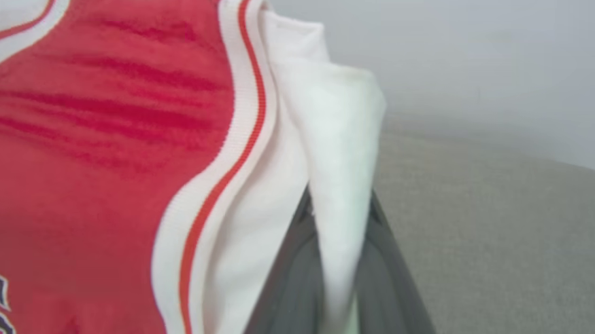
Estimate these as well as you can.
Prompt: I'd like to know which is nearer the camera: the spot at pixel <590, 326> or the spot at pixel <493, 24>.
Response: The spot at pixel <590, 326>, I think.

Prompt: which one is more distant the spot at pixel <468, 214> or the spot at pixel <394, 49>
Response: It's the spot at pixel <394, 49>.

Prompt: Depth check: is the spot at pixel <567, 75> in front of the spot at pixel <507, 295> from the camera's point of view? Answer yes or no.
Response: No.

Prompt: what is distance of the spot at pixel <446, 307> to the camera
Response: Roughly 24.9 cm.

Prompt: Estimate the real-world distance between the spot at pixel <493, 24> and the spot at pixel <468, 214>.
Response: Approximately 24.6 cm.

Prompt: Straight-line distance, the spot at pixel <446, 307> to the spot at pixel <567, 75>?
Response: Approximately 37.1 cm.

